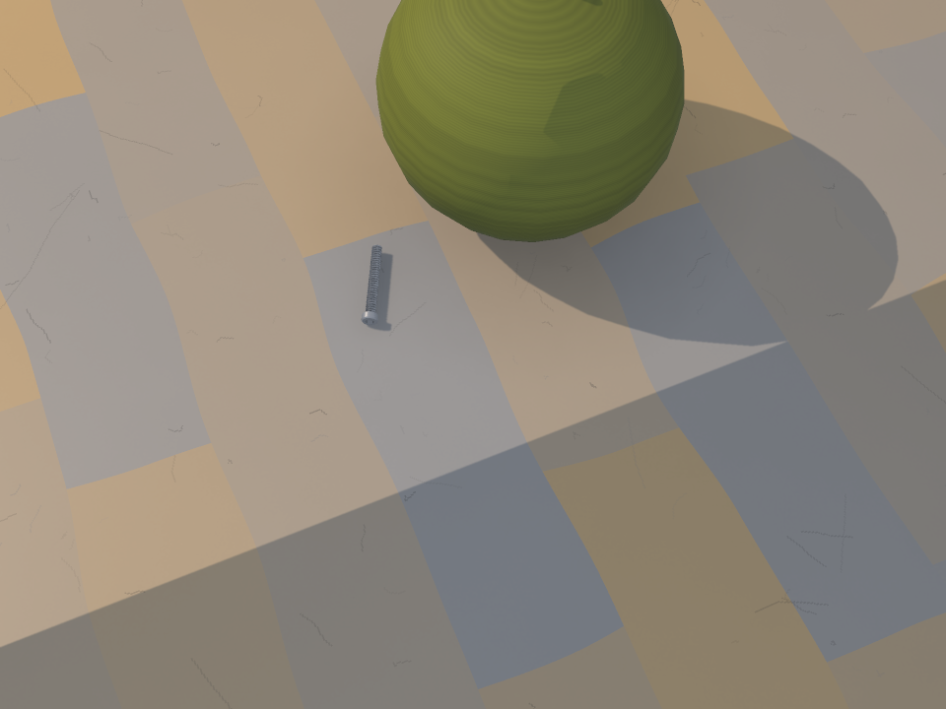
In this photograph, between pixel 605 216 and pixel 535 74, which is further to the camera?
pixel 605 216

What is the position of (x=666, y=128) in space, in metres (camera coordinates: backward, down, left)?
(-0.298, -0.058, -0.050)

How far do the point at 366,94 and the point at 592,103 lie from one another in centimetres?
10.7

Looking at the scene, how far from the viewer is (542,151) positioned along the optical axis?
0.28m

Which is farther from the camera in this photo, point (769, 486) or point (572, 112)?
point (769, 486)

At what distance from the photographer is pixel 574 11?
0.28 meters

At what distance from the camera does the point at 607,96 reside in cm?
28.0

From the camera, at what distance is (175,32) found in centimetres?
37.5

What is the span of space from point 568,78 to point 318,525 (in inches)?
5.00

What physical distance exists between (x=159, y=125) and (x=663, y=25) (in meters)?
0.16

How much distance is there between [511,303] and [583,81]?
7.3 cm

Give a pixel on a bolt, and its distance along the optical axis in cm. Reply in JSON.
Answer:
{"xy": [372, 288], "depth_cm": 32.6}

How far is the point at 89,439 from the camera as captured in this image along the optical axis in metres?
0.31

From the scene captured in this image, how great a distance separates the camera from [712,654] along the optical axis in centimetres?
28.2

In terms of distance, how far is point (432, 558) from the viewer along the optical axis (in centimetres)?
29.3

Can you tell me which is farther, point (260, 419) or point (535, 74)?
point (260, 419)

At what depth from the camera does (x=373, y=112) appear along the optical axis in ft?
1.18

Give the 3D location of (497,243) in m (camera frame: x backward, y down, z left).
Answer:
(-0.338, -0.032, -0.007)
